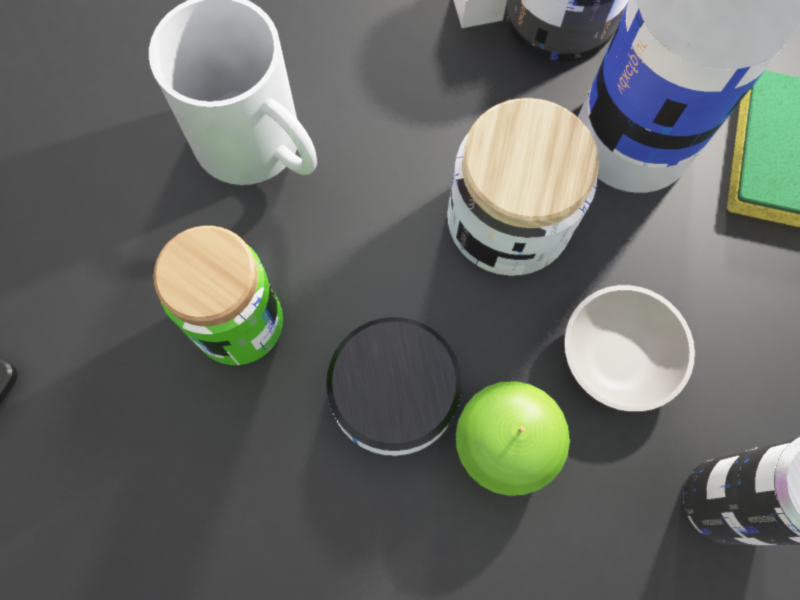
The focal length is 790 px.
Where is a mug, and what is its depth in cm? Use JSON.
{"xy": [226, 68], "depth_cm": 55.7}
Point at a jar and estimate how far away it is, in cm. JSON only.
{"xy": [521, 185], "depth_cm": 46.4}
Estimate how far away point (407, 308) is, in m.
0.541
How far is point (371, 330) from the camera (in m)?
0.500
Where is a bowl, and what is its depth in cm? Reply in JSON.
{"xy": [629, 348], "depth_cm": 53.0}
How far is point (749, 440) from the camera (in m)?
0.517
